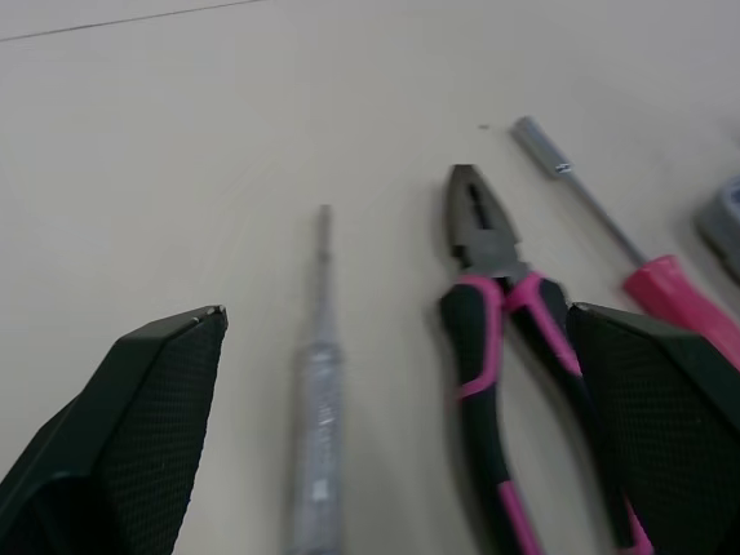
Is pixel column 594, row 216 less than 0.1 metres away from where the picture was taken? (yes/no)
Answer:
No
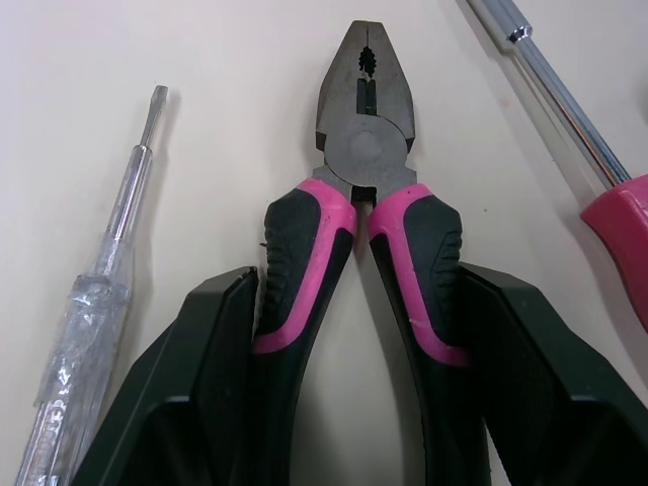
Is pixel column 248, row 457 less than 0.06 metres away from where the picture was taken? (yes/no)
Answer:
No
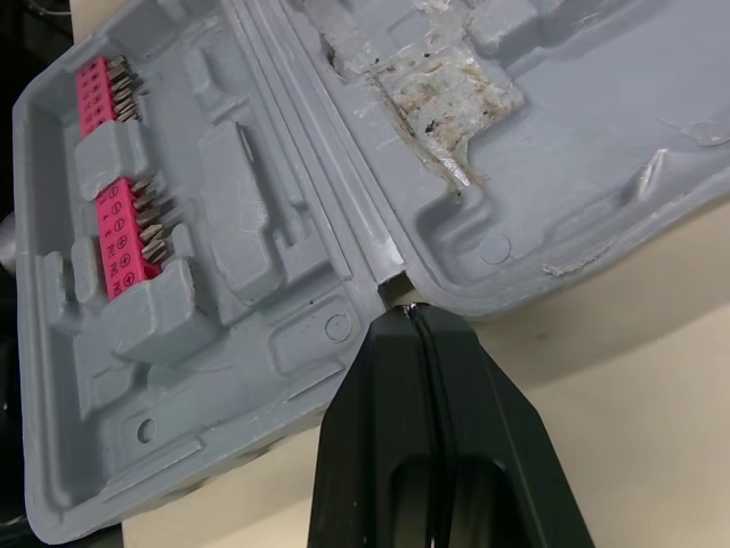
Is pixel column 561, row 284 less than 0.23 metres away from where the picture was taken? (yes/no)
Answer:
Yes
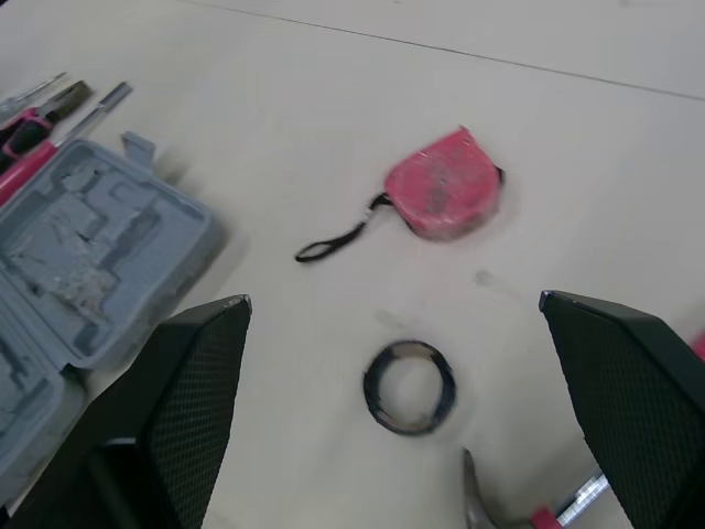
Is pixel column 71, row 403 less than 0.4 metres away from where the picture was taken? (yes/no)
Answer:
Yes
